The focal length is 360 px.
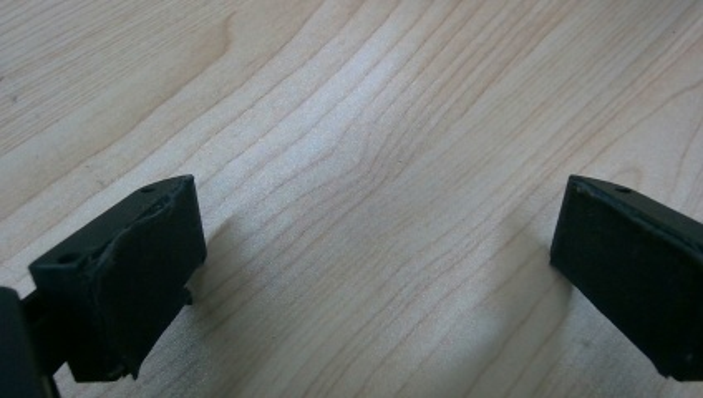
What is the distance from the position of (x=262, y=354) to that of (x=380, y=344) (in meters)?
0.028

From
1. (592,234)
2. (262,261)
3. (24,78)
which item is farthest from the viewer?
(24,78)

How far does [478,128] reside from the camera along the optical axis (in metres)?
0.110

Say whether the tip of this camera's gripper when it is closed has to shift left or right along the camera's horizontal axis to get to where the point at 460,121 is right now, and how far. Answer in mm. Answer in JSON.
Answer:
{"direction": "right", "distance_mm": 23}

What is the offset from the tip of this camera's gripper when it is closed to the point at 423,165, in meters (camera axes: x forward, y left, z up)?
(-0.008, -0.011, 0.016)

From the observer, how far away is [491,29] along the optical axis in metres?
0.126

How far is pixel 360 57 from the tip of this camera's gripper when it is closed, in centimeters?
5.5

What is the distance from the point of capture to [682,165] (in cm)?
10.5

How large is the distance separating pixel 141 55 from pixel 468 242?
0.120 metres

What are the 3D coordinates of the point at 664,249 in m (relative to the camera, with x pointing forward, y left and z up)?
(0.059, -0.053, -0.009)

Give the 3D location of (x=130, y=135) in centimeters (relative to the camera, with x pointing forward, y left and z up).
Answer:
(10.8, 6.6, 1.9)

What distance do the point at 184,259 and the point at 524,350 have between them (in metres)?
0.082

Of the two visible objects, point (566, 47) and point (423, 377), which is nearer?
point (423, 377)

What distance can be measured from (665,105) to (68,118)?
18.8cm

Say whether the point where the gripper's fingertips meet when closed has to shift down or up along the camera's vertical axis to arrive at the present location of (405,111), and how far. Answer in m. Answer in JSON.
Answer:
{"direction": "up", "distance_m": 0.034}

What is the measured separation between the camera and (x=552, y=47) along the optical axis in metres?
0.123

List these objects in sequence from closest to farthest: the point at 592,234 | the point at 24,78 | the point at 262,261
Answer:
the point at 592,234, the point at 262,261, the point at 24,78

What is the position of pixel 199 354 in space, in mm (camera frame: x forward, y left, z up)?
(85, 36, -37)

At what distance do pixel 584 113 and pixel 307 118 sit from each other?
0.087m

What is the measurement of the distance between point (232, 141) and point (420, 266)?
65mm

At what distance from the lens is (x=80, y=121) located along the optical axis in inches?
4.31

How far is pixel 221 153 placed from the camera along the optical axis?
0.347 feet

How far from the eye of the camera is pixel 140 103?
0.112 m

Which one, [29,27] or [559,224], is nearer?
[559,224]

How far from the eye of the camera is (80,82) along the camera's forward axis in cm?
11.5

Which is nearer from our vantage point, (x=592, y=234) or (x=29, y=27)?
(x=592, y=234)

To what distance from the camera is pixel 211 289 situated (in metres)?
0.091
